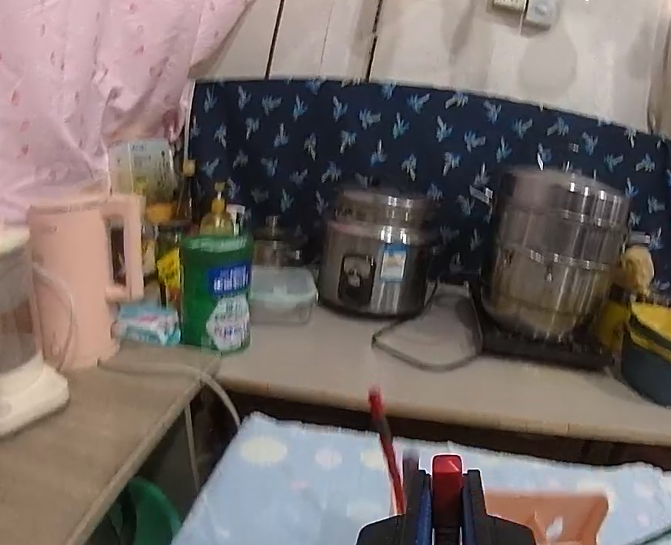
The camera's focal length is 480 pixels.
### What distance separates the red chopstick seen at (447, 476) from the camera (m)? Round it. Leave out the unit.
0.10

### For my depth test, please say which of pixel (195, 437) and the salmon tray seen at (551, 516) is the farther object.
pixel (195, 437)

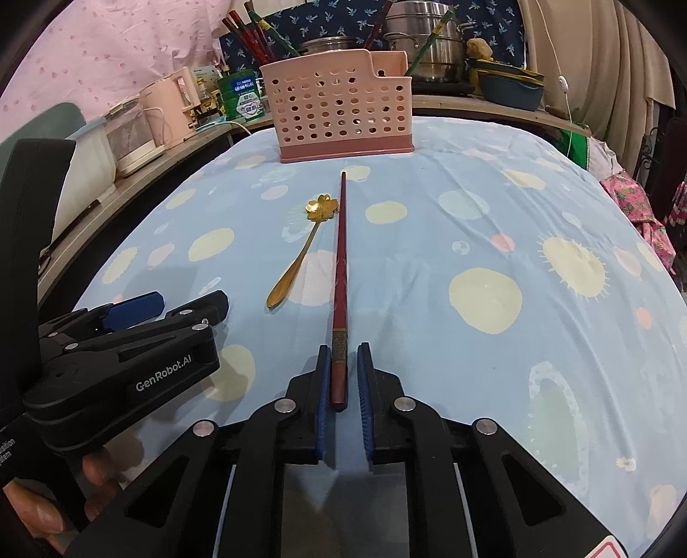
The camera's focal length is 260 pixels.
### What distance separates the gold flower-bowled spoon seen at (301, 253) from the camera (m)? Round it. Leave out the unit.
0.19

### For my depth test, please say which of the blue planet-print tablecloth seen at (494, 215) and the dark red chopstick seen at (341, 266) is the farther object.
blue planet-print tablecloth

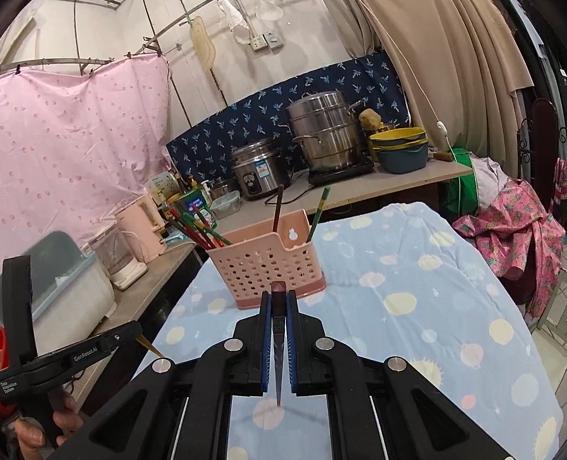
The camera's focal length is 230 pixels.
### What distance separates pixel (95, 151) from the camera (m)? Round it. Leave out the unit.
0.78

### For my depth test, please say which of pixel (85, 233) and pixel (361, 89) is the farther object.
pixel (361, 89)

